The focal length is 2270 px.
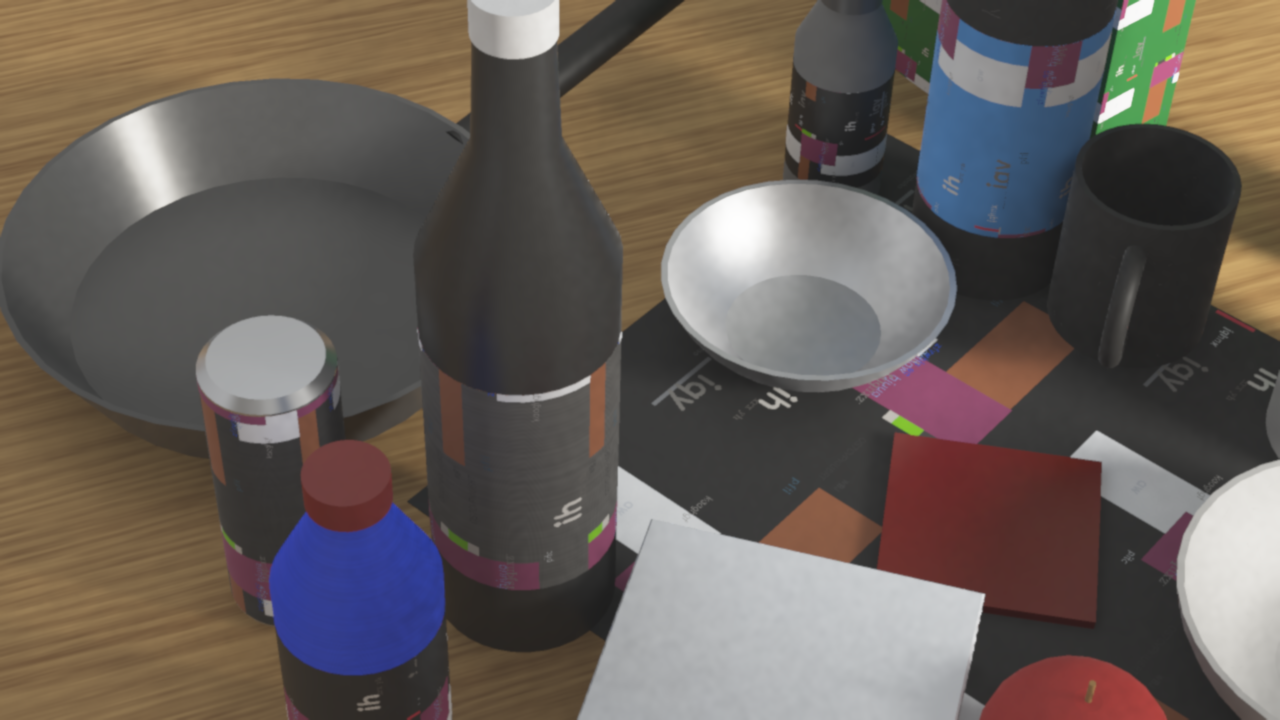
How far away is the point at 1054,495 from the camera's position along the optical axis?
3.242 feet

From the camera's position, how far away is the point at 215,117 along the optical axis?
1.115 metres

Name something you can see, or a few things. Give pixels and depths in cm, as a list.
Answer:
- mug [1136,266]: 99.0 cm
- bowl [808,284]: 108.1 cm

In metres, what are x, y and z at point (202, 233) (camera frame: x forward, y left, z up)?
(1.098, 0.211, 0.061)

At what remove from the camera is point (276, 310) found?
106.1 cm

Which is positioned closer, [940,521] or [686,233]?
[940,521]

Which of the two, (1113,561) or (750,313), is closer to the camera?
(1113,561)

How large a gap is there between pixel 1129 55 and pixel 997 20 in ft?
0.431

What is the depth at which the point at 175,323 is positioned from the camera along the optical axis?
41.48 inches

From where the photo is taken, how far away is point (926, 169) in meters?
1.060

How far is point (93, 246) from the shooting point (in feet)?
3.554

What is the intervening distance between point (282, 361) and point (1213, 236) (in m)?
0.419

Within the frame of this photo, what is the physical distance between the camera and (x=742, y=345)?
105.1cm

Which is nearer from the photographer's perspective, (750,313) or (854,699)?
(854,699)

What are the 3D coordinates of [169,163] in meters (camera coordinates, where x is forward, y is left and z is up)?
(1.111, 0.230, 0.096)

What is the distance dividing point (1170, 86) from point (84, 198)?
531 mm

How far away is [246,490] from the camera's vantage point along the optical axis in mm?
871

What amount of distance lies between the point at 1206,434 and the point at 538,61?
1.377ft
